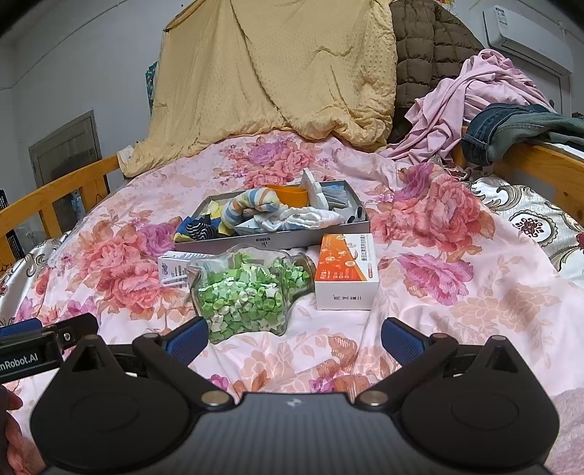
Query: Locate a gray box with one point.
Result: (277,239)
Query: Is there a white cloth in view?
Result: yes
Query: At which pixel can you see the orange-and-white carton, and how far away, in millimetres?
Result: (347,276), 315 millimetres
